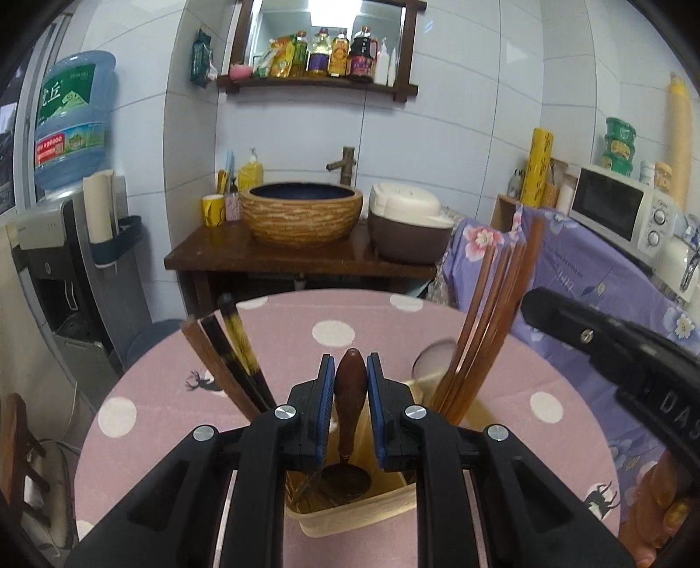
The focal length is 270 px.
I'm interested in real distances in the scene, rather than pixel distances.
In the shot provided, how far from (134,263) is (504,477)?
98.3 cm

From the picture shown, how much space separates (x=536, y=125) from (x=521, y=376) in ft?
4.18

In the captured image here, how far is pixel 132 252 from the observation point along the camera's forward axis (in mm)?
648

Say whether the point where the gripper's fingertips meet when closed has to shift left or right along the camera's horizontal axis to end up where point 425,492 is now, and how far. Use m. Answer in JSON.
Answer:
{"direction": "right", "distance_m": 0.018}

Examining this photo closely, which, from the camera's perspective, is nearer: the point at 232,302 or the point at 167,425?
the point at 232,302

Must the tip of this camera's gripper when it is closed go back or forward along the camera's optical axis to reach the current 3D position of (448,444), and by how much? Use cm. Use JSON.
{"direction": "back", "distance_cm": 6.9}

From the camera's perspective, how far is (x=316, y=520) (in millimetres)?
98

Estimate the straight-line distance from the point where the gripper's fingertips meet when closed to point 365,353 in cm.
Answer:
28.8

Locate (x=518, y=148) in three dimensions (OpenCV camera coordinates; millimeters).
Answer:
(808, -698, 973)

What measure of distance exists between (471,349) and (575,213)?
1.01 metres

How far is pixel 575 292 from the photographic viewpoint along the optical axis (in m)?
0.65

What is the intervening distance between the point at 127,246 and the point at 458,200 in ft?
4.15

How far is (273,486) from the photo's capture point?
0.05 m

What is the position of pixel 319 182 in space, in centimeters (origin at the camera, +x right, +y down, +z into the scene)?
(-12.8, -44.3, 101.1)

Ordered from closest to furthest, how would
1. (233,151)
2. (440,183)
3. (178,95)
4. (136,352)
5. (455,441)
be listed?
(455,441), (178,95), (136,352), (233,151), (440,183)

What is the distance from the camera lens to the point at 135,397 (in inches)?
10.35

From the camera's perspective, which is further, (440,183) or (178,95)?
(440,183)

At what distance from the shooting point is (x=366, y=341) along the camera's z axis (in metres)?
0.44

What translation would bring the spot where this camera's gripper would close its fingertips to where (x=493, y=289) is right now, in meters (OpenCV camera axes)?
(0.101, -0.038, 0.041)

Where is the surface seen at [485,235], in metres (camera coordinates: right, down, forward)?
(0.401, -0.171, 0.718)

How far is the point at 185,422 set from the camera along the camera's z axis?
0.849 ft

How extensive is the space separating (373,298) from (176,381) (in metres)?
0.40

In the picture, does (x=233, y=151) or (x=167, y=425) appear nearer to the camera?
(x=167, y=425)

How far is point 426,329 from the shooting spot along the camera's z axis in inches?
18.95

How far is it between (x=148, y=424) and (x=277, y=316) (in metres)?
0.29

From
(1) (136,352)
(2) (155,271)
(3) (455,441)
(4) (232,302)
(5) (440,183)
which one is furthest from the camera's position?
(5) (440,183)

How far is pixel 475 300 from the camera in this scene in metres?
0.18
